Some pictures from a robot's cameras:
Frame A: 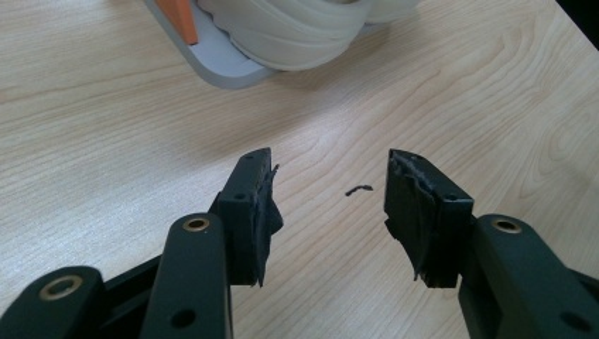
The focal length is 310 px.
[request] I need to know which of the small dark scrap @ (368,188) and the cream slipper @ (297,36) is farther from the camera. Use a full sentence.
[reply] As for the small dark scrap @ (368,188) and the cream slipper @ (297,36), the farther away is the small dark scrap.
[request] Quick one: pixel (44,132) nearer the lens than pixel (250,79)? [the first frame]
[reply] Yes.
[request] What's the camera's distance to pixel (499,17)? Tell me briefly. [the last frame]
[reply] Looking through the camera, pixel (499,17) is about 0.362m away.
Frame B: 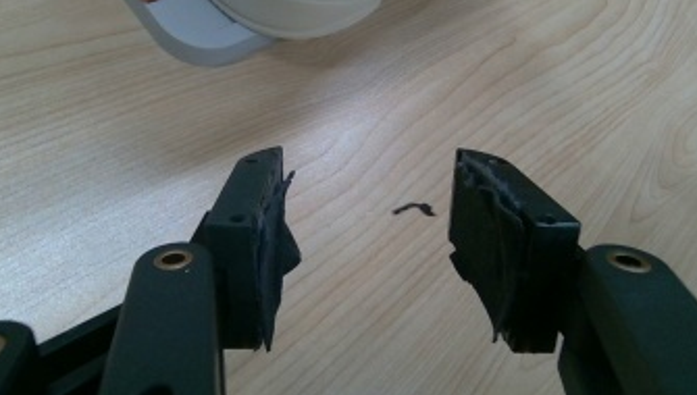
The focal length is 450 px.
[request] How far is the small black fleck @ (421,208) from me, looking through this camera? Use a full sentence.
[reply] The image puts the small black fleck @ (421,208) at a depth of 0.210m.
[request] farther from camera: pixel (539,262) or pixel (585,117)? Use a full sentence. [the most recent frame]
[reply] Between pixel (539,262) and pixel (585,117), the object deeper in the scene is pixel (585,117).
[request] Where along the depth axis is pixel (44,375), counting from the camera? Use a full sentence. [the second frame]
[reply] The distance from the camera to pixel (44,375) comes out to 0.061m.
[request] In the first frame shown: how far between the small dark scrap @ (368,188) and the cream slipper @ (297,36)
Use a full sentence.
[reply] The distance from the small dark scrap @ (368,188) to the cream slipper @ (297,36) is 0.103m.
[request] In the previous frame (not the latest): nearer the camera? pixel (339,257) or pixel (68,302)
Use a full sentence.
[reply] Measured from the camera, the closer of pixel (339,257) and pixel (68,302) is pixel (68,302).
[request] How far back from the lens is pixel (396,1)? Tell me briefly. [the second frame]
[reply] The camera sees pixel (396,1) at a depth of 0.252m.
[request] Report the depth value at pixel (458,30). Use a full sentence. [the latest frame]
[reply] From where the picture was taken, pixel (458,30) is about 0.265m away.
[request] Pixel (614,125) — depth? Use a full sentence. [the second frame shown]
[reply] Judging by eye, pixel (614,125) is 0.298m from the camera.
